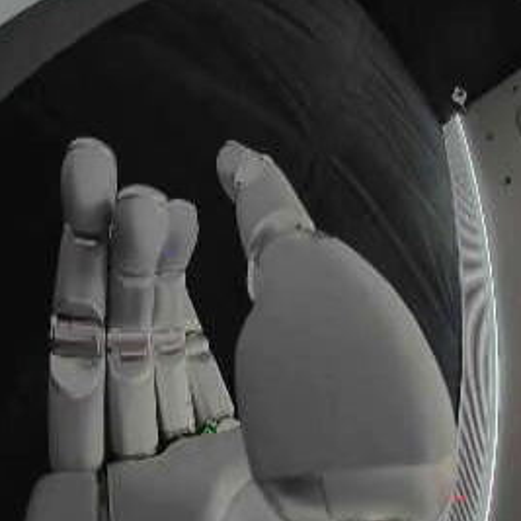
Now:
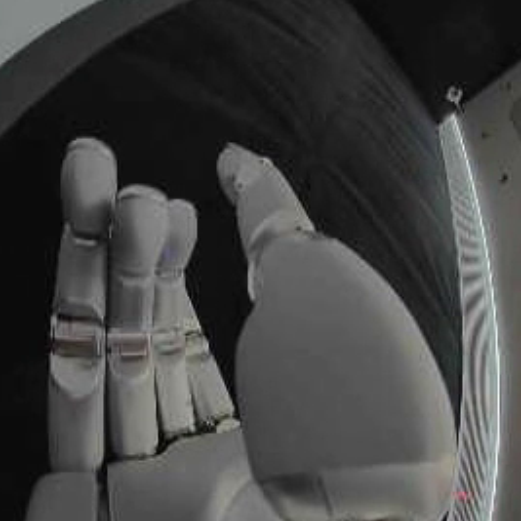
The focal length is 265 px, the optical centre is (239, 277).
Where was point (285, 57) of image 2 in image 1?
[289, 49]
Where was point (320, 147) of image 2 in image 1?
[323, 140]
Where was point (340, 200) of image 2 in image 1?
[342, 194]
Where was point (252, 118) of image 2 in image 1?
[255, 108]
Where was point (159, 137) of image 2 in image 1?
[159, 124]
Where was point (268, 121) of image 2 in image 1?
[270, 112]
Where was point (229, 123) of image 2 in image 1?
[231, 112]
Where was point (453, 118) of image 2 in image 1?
[457, 118]
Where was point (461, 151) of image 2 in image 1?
[465, 151]
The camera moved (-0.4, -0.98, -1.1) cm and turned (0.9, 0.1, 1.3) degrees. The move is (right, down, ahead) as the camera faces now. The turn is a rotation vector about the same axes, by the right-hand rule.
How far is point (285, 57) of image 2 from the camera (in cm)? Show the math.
In image 1: (289, 49)
Lens distortion: too large to triangulate
Depth by eye: about 111.5 cm
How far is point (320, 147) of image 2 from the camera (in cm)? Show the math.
In image 1: (323, 140)
Lens distortion: too large to triangulate
Depth by eye: about 109.1 cm
